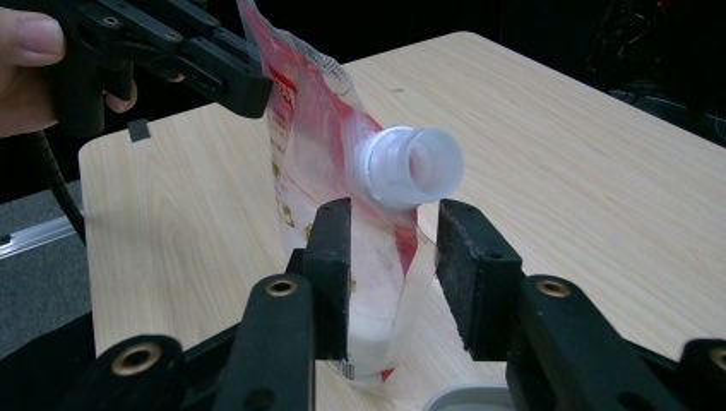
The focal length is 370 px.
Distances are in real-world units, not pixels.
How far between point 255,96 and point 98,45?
0.07m

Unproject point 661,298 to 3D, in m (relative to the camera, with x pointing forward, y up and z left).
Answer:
(0.272, -0.069, -0.221)

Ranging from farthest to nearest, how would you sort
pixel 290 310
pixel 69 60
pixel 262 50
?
pixel 69 60
pixel 262 50
pixel 290 310

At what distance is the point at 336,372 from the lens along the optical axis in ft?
0.79

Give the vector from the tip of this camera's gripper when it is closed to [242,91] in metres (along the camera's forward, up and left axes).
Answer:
(0.050, 0.056, 0.061)

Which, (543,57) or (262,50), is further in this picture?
(543,57)

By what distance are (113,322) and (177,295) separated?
4.5 cm

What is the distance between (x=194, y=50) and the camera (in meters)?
0.16

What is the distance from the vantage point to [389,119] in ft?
1.47

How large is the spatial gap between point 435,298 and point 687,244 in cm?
21.9

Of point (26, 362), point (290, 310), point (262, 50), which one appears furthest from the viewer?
point (26, 362)

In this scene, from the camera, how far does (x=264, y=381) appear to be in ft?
0.16

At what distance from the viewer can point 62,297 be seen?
987 mm

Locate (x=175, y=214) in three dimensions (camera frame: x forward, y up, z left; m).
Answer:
(0.347, -0.009, 0.175)

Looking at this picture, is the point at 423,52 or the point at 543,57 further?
the point at 543,57

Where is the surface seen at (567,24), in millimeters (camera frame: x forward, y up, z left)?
(1306, 638, -725)

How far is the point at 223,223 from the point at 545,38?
144.4 cm

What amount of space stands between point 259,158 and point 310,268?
13.76 inches

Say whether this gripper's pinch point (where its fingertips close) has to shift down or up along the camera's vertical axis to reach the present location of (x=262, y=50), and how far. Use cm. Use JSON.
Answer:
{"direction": "up", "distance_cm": 7.3}

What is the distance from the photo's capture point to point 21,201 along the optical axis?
1.21 metres

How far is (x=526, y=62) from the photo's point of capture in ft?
1.77

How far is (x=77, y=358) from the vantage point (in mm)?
328

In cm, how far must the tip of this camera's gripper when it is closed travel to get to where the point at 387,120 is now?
34.8

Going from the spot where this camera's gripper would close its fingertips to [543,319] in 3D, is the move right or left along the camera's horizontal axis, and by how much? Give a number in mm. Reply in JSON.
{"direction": "right", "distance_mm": 20}

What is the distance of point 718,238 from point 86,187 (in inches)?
22.99

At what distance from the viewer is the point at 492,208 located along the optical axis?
13.40 inches

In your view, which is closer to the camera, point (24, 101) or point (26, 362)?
point (24, 101)
